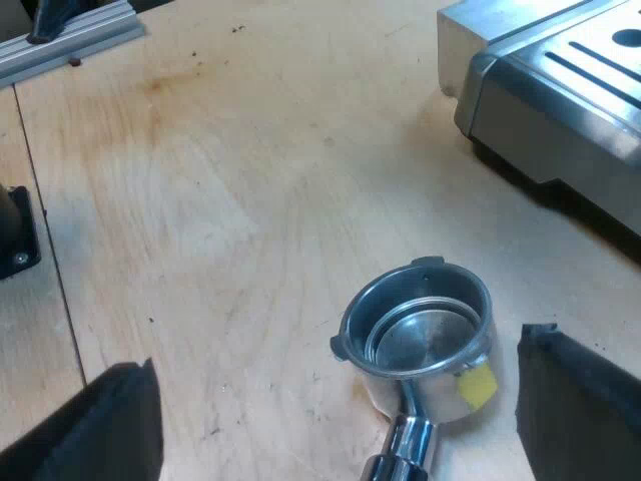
depth reading for the wooden table @ column 250, row 200: 36.0 centimetres.
foreground pick, the holder @ column 421, row 341 vs the aluminium rail @ column 70, row 40: The holder.
distance from camera to the surface at column 481, row 275: 29.4 centimetres.
lens-to-black block @ column 16, row 229 distance: 36.0 centimetres.
lens-to-machine @ column 551, row 90 distance: 29.3 centimetres.
more distant: the surface at column 421, row 350 or the surface at column 38, row 365: The surface at column 38, row 365.
